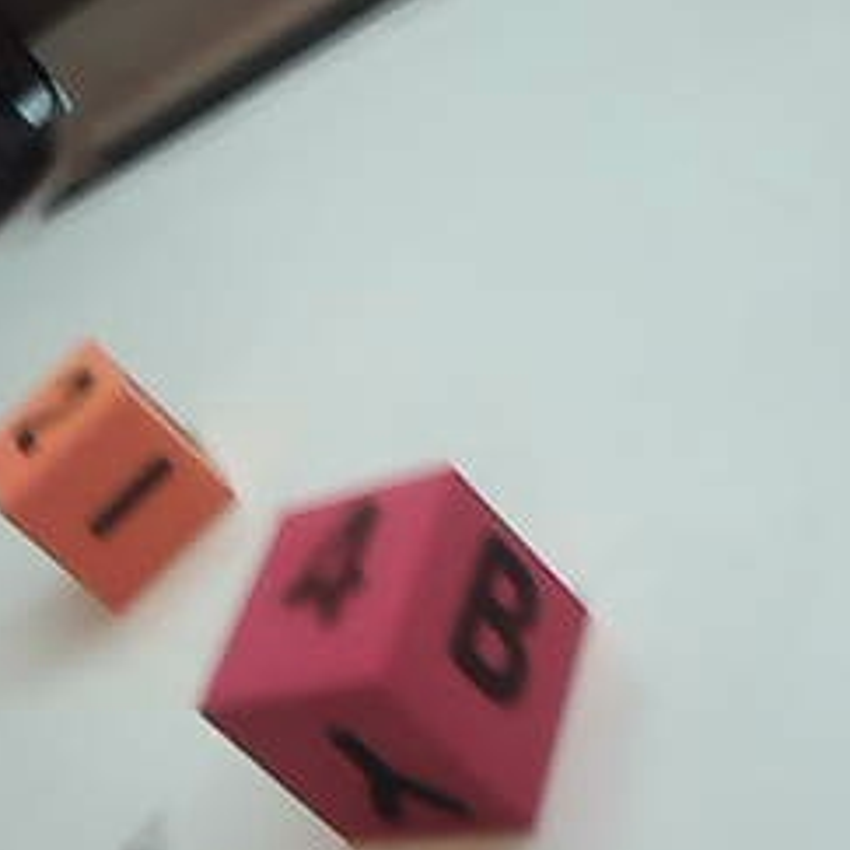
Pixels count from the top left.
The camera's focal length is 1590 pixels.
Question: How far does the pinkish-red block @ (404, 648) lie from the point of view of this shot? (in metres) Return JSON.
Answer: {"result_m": 0.294}

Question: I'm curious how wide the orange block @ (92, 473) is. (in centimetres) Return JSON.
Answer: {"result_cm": 6.5}

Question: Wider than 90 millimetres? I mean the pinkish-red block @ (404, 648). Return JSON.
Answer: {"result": false}

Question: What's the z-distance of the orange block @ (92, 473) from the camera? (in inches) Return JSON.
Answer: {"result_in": 18.0}

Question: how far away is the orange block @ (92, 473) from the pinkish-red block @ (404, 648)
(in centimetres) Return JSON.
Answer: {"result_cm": 18.4}

